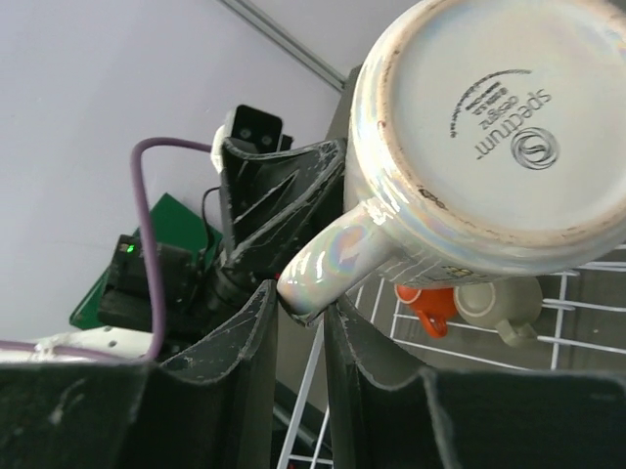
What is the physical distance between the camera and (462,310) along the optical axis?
0.35m

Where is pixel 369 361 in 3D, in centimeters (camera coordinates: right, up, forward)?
(1.1, -2.4, 7.6)

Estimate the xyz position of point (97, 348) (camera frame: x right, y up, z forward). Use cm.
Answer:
(-18.6, -9.6, 32.8)

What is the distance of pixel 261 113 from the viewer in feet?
1.00

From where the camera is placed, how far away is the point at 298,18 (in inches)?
32.04

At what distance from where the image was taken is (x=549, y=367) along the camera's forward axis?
13.38 inches

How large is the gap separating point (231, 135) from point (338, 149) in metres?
0.15

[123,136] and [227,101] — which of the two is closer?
[123,136]

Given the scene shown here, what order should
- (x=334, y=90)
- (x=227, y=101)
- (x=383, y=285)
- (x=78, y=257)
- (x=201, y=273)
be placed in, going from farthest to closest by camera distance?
(x=334, y=90) > (x=227, y=101) > (x=78, y=257) > (x=383, y=285) > (x=201, y=273)

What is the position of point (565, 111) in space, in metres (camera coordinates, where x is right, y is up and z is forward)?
(0.077, 0.039, 0.116)

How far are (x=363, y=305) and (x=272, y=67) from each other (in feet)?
1.95

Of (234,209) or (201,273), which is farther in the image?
(201,273)

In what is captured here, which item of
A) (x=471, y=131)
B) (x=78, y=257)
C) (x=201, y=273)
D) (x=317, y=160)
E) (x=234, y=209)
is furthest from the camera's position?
(x=78, y=257)

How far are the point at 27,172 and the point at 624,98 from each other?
78.1 cm

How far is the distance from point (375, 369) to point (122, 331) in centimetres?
31.9

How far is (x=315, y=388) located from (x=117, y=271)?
40.4 cm

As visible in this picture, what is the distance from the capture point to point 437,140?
4.53 inches

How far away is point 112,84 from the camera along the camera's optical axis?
2.299 feet

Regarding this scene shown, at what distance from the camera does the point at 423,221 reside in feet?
0.37

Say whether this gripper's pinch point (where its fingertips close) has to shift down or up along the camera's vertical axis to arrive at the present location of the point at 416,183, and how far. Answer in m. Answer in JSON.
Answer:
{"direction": "up", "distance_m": 0.036}

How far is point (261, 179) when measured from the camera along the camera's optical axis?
0.23 meters

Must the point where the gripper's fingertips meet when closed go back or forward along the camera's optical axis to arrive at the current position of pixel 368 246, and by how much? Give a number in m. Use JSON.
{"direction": "back", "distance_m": 0.021}

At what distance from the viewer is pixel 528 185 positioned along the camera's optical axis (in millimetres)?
113

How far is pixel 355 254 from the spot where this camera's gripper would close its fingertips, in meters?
0.03

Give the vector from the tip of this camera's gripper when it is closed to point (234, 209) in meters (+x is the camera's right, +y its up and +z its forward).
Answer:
(-0.041, 0.036, 0.072)

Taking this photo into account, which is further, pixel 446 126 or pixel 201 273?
pixel 201 273

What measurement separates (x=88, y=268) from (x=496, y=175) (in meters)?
0.75
